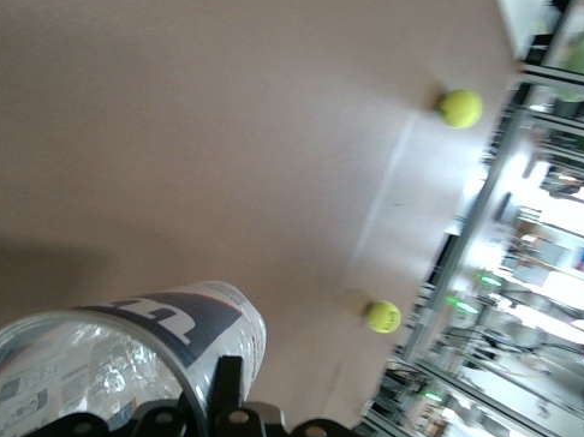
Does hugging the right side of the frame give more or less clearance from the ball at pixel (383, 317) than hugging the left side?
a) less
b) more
a

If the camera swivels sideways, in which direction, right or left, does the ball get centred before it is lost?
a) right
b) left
a

